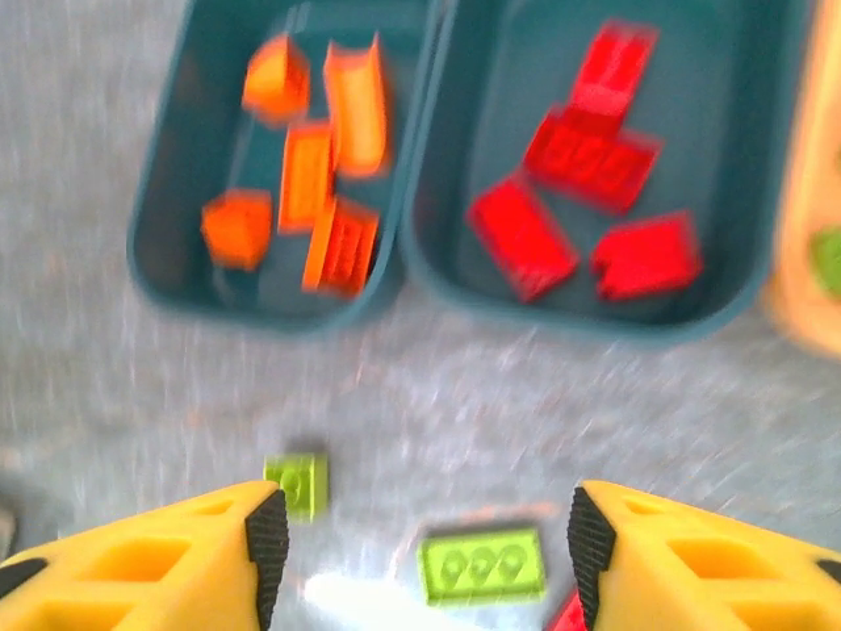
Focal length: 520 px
**Which of the small lime square brick at (298,473) or the red lego at (518,230) does not have the other one to its left, from the camera's view?**
The small lime square brick

**If pixels are streamed from the bottom row upward, does the red lego at (518,230) arrive after the small lime square brick at (298,473)?**
Yes

**If a card slides sideways across the lens and the red lego at (518,230) is still visible after the small lime square brick at (298,473) is hidden, which side did the card come from, left or right?**
Left

